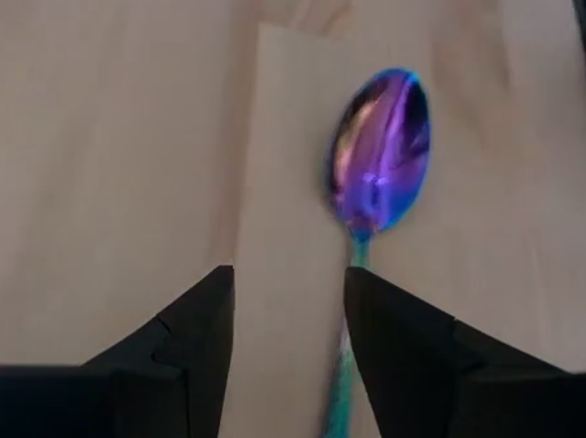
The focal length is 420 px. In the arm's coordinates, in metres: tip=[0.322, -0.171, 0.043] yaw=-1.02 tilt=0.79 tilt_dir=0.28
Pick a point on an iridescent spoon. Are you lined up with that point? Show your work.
Iridescent spoon: at (378, 155)
Spot straight below the gripper: (248, 320)
Gap right in the picture ~ 0.047 m
Gap up in the picture ~ 0.064 m
Picture right, in the arm's axes = (cos(yaw), sin(yaw)) = (cos(-1.02), sin(-1.02)) = (0.523, -0.852)
Picture up, in the arm's axes = (-sin(yaw), cos(yaw)) = (0.852, 0.523)
Move = gap right * picture right + gap up * picture up = 0.047 * (0.523, -0.852) + 0.064 * (0.852, 0.523) = (0.079, -0.007) m
Goal = tip + move = (0.322, -0.171) + (0.079, -0.007) = (0.401, -0.178) m
Length of the move = sqrt(0.079**2 + (-0.007)**2) = 0.079 m
Lined up (within 0.02 m)? 0.079 >= 0.02, so no
